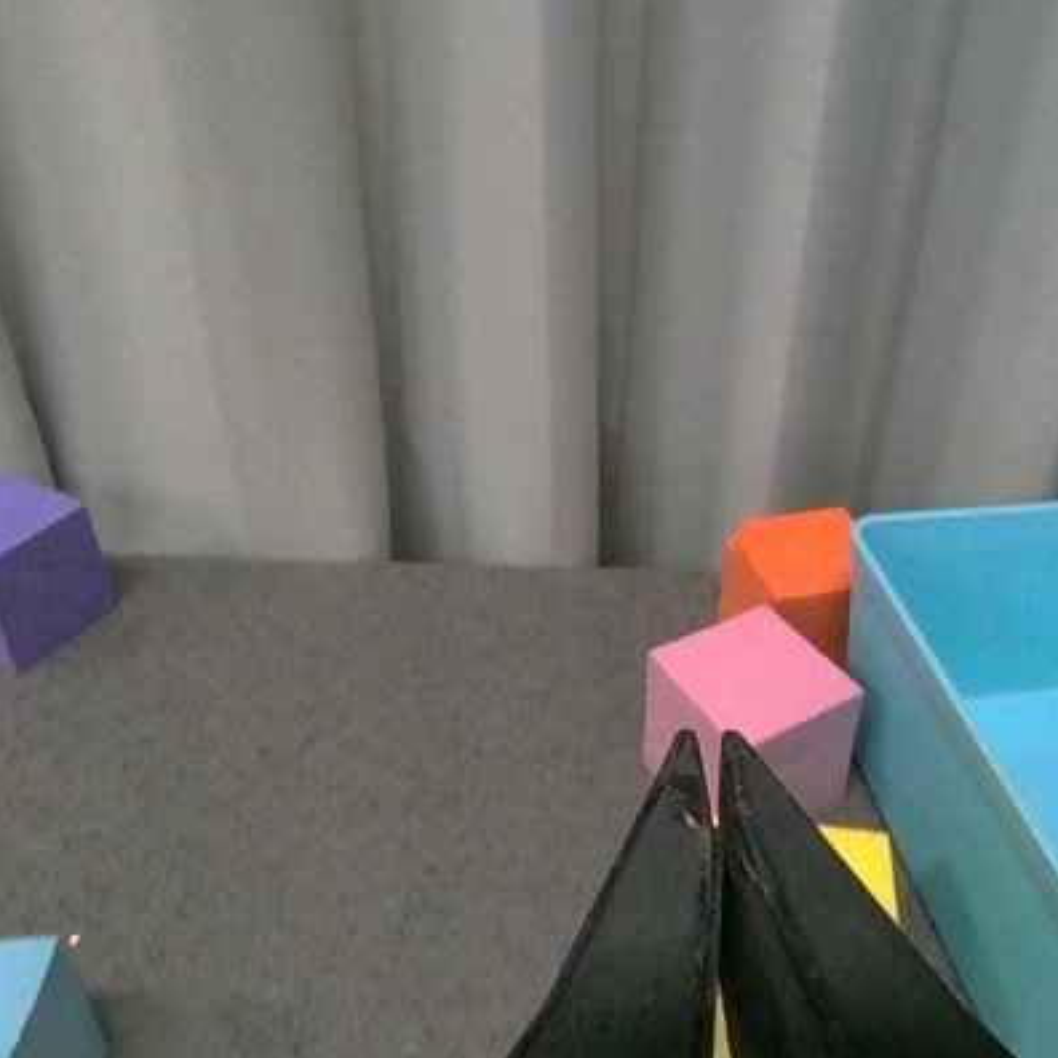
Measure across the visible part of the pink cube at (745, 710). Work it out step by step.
Physical size ≈ 8.0 cm
Endpoints: (645, 710), (858, 710)
Apparent size = 858 − 645 = 213 px
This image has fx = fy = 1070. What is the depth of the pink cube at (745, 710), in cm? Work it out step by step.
Distance = focal length × physical size / apparent size = 1070 × 8.0 / 213 = 40.2 cm
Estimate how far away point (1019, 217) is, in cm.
49.4
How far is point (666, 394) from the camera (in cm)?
56.0
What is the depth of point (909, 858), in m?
0.390
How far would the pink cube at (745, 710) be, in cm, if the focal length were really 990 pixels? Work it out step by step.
Distance = focal length × physical size / apparent size = 990 × 8.0 / 213 = 37.2 cm
